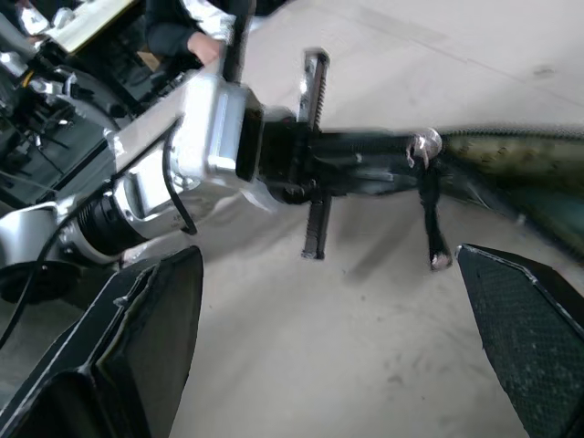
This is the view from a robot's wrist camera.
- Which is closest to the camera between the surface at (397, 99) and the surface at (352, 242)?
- the surface at (352, 242)
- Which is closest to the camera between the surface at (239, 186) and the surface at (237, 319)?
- the surface at (239, 186)
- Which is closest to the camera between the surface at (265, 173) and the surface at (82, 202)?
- the surface at (265, 173)
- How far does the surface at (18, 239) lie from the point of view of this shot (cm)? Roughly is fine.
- 30 cm
